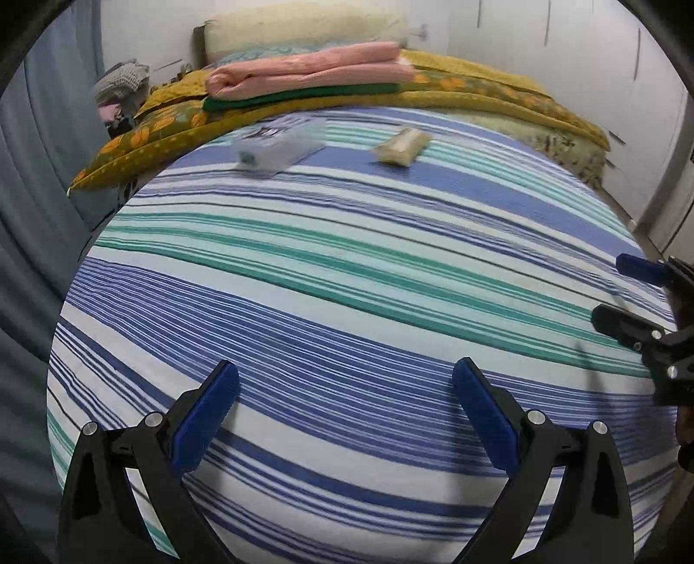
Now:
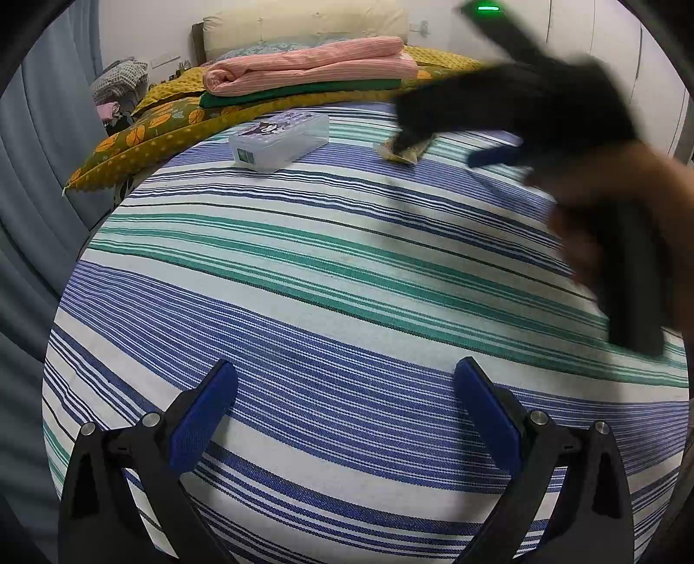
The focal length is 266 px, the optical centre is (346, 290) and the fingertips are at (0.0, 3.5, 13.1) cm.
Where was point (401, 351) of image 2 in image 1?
[392, 338]
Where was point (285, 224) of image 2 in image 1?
[284, 222]
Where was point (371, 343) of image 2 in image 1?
[364, 330]
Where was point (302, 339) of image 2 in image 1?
[299, 326]
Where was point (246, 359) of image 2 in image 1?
[248, 345]
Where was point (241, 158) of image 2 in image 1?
[243, 160]
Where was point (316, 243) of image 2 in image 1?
[313, 239]
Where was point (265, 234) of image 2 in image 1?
[265, 232]
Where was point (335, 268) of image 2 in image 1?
[331, 262]
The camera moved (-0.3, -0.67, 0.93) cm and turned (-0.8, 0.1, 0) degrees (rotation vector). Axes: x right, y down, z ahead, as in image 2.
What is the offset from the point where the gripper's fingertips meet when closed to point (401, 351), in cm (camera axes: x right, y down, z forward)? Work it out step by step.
In image 1: (392, 338)
Lens distortion: small
With the camera's turn undone = (392, 338) rotated by (0.8, -0.1, 0) degrees = (391, 334)
Shift in y = 334 - 351 = -17 px
Pixels from centre = 334 - 290 = 44 px
Depth = (focal length · move down - pixels from centre · move ahead) / shift = (266 · (-0.67) - 44 · 0.93) / (-17) = (-178.22 - 40.92) / (-17) = -219.14 / (-17) = 12.9 cm
Right of the camera ≈ 2.8 cm
Down from the camera ≈ 3.1 cm
From the fingertips = (right, down, depth) - fingertips = (2.8, 3.1, 12.9) - (0.0, 3.5, 13.1) = (2.8, -0.4, -0.2) cm
Between the fingers? maybe
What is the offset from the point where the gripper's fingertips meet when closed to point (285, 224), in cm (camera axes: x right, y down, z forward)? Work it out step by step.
In image 1: (284, 222)
Lens distortion: small
With the camera's turn undone = (284, 222) rotated by (0.8, -0.1, 0) degrees = (283, 218)
Shift in y = 218 - 224 = -6 px, too small to triangulate
Depth by eye ≈ 17.1 cm
Right of the camera ≈ -4.1 cm
Down from the camera ≈ -4.4 cm
From the fingertips = (right, down, depth) - fingertips = (-4.1, -4.4, 17.1) - (0.0, 3.5, 13.1) = (-4.1, -7.9, 4.0) cm
Between the fingers? no
